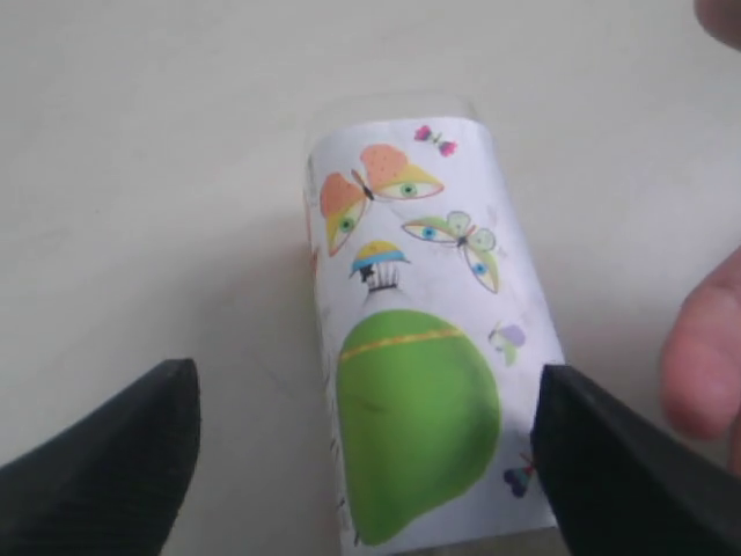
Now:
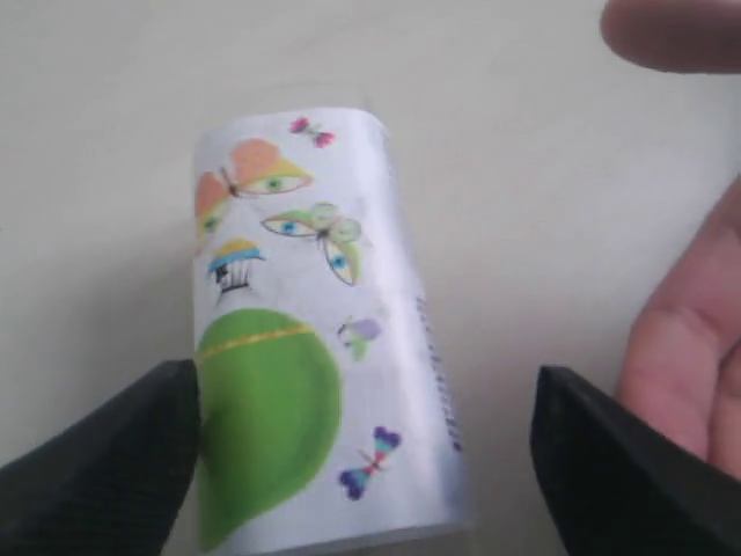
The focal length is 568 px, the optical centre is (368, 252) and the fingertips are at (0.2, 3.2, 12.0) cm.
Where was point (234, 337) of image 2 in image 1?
[388, 335]
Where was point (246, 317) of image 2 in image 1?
[398, 317]
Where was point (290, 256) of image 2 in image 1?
[433, 261]
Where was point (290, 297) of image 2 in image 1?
[438, 300]
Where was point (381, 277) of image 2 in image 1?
[519, 286]
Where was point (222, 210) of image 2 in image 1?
[358, 212]
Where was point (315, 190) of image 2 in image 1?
[447, 198]
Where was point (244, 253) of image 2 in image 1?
[389, 255]
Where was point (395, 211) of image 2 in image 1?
[517, 222]
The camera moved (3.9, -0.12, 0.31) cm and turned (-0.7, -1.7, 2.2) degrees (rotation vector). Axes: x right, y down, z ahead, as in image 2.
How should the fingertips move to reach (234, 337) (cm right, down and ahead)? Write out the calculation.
In image 1: (388, 335)
Lens distortion: small
Without the rotation = (388, 335) rotated by (0.7, 1.7, -2.2) degrees = (408, 327)
Shift in x = 408 − 234 = 174 px
Pixels from centre = 408 − 368 = 40 px
Depth = (focal length × move right − pixels from centre × move ahead) ÷ shift = (568 × 3.9 − 40 × 0.31) ÷ 174 = (2215.2 − 12.4) ÷ 174 = 2202.8 ÷ 174 = 12.7 cm
Right of the camera = (x − centre x) × depth ÷ focal length = (234 − 368) × 12.7 ÷ 568 = -3.0 cm
Down from the camera = (y − centre y) × depth ÷ focal length = (337 − 252) × 12.7 ÷ 568 = 1.9 cm
From the fingertips = (right, down, depth) − fingertips = (-3.0, 1.9, 12.7) − (0.2, 3.2, 12.0) = (-3.2, -1.3, 0.7) cm
Between the fingers? maybe
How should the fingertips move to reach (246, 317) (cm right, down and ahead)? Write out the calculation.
In image 1: (398, 317)
Lens distortion: small
Without the rotation = (398, 317) rotated by (0.7, 1.7, -2.2) degrees = (417, 309)
Shift in x = 417 − 246 = 171 px
Pixels from centre = 417 − 368 = 49 px
Depth = (focal length × move right − pixels from centre × move ahead) ÷ shift = (568 × 3.9 − 49 × 0.31) ÷ 171 = (2215.2 − 15.19) ÷ 171 = 2200.01 ÷ 171 = 12.9 cm
Right of the camera = (x − centre x) × depth ÷ focal length = (246 − 368) × 12.9 ÷ 568 = -2.8 cm
Down from the camera = (y − centre y) × depth ÷ focal length = (317 − 252) × 12.9 ÷ 568 = 1.5 cm
From the fingertips = (right, down, depth) − fingertips = (-2.8, 1.5, 12.9) − (0.2, 3.2, 12.0) = (-3.0, -1.7, 0.9) cm
Between the fingers? maybe
